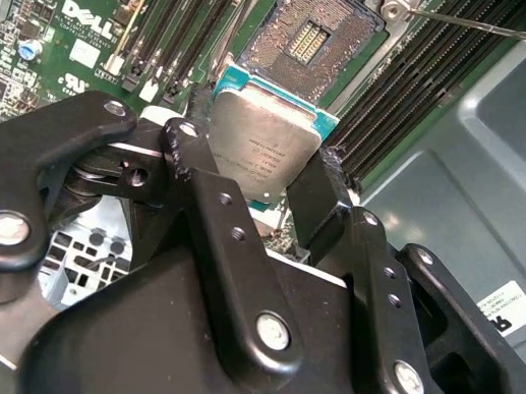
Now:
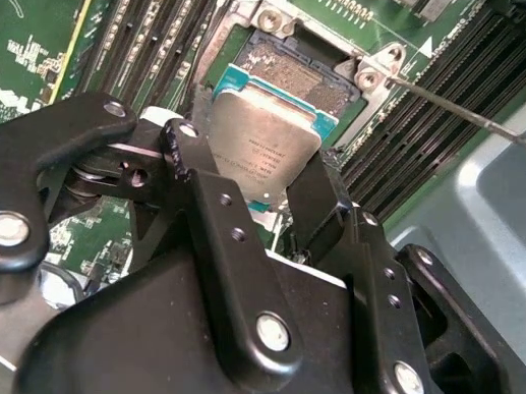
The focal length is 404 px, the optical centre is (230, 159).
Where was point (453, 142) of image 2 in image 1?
[458, 72]
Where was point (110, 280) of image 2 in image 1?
hidden
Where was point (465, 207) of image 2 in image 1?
[470, 131]
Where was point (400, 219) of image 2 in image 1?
[408, 147]
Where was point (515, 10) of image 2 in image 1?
out of view
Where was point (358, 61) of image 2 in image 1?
out of view
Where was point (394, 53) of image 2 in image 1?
out of view
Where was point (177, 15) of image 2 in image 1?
out of view
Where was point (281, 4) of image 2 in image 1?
out of view
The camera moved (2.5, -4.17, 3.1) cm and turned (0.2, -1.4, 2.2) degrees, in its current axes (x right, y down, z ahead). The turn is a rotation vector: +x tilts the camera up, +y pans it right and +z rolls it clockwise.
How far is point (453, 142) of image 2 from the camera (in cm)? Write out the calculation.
In image 1: (458, 72)
Lens distortion: small
Corrected for the turn = (458, 72) rotated by (-0.2, 1.4, -2.2) degrees = (467, 63)
Shift in y = 63 - 142 = -79 px
Pixels from centre = 63 - 159 = -96 px
Depth = (focal length × move down - pixels from centre × move ahead) / shift = (404 × (-4.17) - (-96) × 3.1) / (-79) = (-1684.68 - (-297.6)) / (-79) = -1387.08 / (-79) = 17.6 cm
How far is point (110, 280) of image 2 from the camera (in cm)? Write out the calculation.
In image 1: hidden, so can't triangulate
Depth ≈ 23.3 cm
